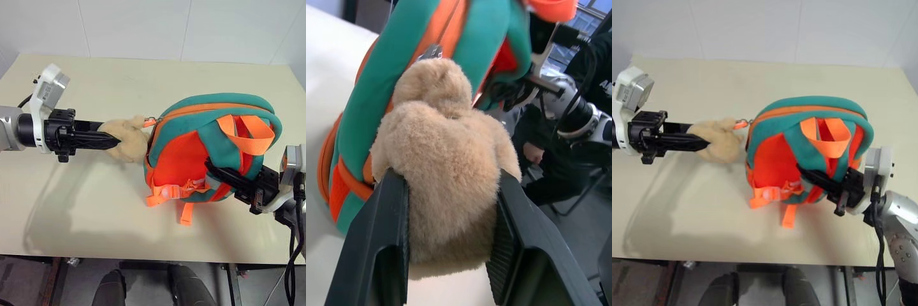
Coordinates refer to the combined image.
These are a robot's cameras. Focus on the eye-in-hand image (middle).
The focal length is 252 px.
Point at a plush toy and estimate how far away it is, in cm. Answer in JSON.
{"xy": [443, 158], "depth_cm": 6.9}
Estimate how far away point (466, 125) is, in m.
0.077
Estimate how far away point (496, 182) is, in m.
0.070
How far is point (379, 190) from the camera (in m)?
0.069
